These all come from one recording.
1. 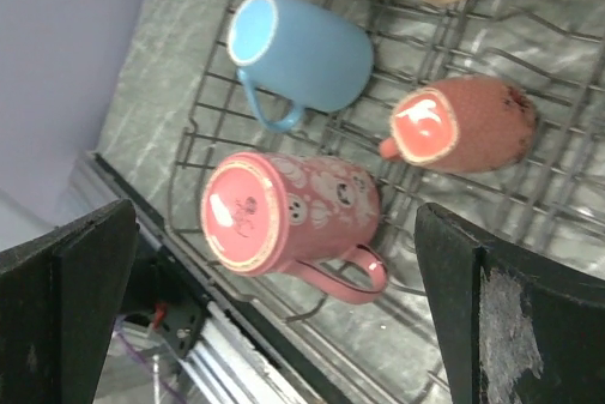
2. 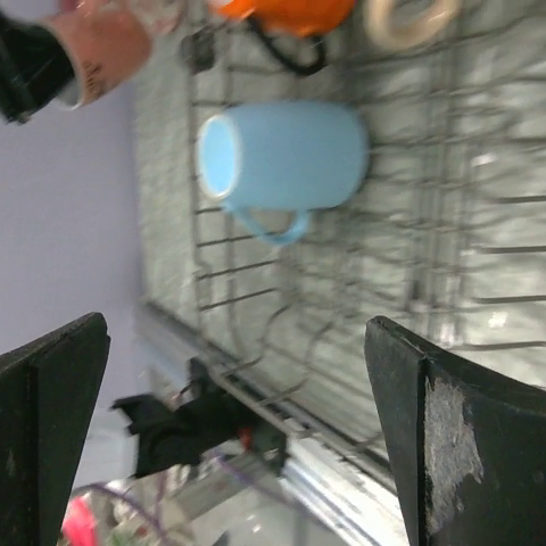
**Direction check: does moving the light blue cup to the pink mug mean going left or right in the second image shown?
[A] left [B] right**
A

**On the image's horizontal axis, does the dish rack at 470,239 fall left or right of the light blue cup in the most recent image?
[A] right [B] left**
A

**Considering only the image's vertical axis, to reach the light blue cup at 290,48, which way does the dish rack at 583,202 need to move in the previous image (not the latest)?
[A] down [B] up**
B

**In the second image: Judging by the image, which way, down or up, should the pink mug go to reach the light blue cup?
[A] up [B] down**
B

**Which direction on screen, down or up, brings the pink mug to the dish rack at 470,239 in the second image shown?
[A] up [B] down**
B

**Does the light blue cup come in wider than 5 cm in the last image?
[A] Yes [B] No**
A

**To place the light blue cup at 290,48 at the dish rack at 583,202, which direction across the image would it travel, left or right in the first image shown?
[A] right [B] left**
A

